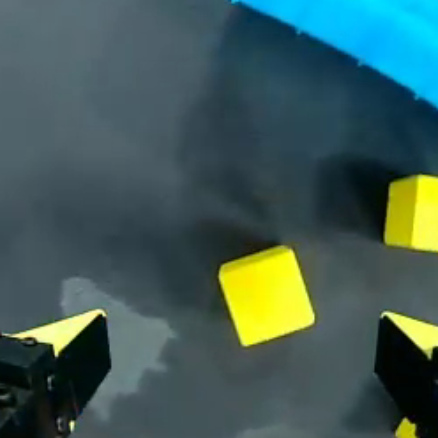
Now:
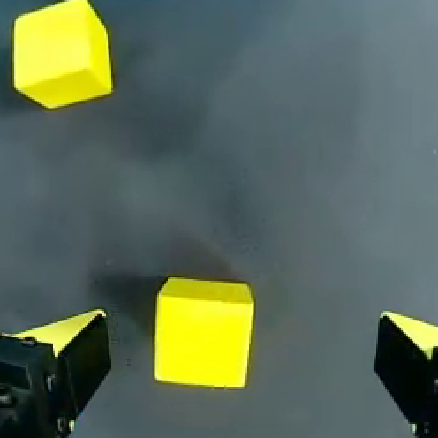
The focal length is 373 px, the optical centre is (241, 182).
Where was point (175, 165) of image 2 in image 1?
out of view
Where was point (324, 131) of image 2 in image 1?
out of view
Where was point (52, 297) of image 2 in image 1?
[331, 390]
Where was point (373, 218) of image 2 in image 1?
out of view
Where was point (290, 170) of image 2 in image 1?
out of view
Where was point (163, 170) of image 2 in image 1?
out of view
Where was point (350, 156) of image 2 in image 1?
out of view
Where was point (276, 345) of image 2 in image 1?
out of view
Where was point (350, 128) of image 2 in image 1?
out of view
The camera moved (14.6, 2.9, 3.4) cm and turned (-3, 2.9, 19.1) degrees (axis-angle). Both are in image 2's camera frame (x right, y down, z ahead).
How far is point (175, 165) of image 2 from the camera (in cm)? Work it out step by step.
Same point in image 1: out of view, so can't triangulate
Depth by eye ≈ 14.3 cm
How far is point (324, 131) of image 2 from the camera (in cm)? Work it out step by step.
Same point in image 1: out of view, so can't triangulate
Depth by eye ≈ 14.7 cm
